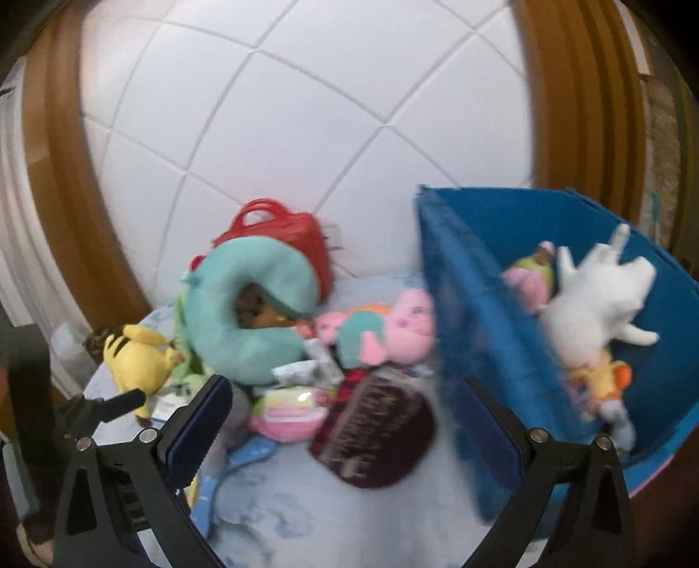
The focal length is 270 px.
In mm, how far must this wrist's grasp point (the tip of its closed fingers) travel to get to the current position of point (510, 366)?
113

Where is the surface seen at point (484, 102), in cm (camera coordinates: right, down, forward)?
(36.8, -51.1, 49.7)

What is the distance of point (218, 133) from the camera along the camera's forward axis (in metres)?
0.586

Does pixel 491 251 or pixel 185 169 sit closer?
pixel 491 251

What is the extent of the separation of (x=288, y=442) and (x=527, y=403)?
396 millimetres

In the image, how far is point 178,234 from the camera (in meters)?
0.768

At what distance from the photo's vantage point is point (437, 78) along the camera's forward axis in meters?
0.478

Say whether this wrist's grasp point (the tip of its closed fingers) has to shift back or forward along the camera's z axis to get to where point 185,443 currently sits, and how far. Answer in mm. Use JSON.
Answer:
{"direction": "back", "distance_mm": 63}

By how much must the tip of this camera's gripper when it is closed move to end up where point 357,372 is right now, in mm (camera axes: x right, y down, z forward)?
(19, 78, 273)

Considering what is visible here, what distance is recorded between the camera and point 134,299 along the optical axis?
2.738 feet

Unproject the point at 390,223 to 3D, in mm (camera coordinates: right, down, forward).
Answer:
(130, -209, 727)

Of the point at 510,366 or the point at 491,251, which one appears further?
the point at 491,251

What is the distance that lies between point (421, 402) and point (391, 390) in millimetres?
54

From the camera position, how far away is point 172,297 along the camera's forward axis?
3.032 feet

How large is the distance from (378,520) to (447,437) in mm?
170

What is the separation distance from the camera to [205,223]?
74.6 cm

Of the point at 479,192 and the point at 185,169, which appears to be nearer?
the point at 479,192

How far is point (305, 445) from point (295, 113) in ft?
2.411

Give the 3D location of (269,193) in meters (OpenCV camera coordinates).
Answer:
(-0.206, -0.289, 0.692)

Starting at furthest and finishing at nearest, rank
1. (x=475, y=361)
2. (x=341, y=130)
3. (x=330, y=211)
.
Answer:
(x=330, y=211) > (x=341, y=130) > (x=475, y=361)

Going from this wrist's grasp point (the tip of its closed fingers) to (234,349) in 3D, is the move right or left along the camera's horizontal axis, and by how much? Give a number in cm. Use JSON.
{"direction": "left", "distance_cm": 18.4}

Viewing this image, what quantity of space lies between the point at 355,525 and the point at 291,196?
2.450 feet

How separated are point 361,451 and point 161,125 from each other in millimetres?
963

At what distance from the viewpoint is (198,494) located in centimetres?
32.1

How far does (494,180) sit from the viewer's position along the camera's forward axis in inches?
24.53

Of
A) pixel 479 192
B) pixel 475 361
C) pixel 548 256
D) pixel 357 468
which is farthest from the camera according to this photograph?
pixel 479 192

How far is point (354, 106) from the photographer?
21.49 inches
